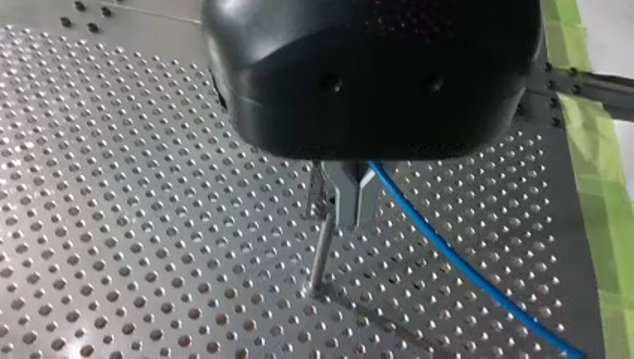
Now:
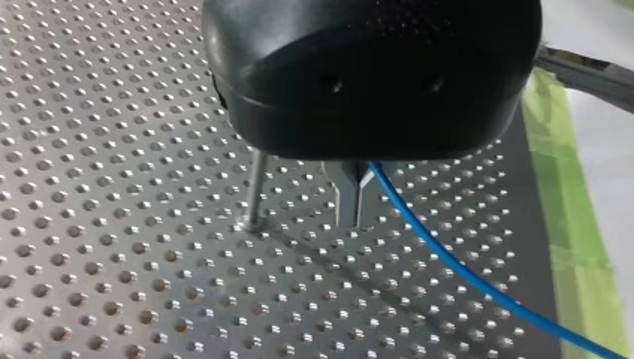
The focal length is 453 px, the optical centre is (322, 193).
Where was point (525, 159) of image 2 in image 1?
[572, 201]
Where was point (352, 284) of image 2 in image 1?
[408, 344]
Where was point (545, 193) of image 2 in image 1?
[593, 236]
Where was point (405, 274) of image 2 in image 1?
[458, 330]
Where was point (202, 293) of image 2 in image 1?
out of view
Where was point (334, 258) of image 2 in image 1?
[390, 317]
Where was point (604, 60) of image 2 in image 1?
out of view
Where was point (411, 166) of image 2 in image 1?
[460, 219]
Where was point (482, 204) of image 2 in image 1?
[530, 252]
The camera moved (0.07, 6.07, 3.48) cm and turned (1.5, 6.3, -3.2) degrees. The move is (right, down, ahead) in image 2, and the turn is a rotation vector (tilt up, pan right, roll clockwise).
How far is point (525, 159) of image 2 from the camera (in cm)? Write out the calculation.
In image 1: (572, 201)
Lens distortion: small
With the camera's turn undone = (572, 201) rotated by (-1.5, -6.3, 3.2) degrees = (510, 224)
Parallax in y = 224 - 159 = 65 px
Pixels from centre = 224 - 193 = 31 px
Depth = (focal length * move down - pixels from centre * move ahead) / parallax = (453 * 6.07 - 31 * 3.48) / 65 = (2749.71 - 107.88) / 65 = 2641.83 / 65 = 40.6 cm
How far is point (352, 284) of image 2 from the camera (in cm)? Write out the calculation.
In image 1: (408, 344)
Lens distortion: small
With the camera's turn undone = (408, 344) rotated by (-1.5, -6.3, 3.2) degrees = (349, 358)
Parallax in y = 358 - 284 = 74 px
Pixels from centre = 358 - 193 = 165 px
Depth = (focal length * move down - pixels from centre * move ahead) / parallax = (453 * 6.07 - 165 * 3.48) / 74 = (2749.71 - 574.2) / 74 = 2175.51 / 74 = 29.4 cm
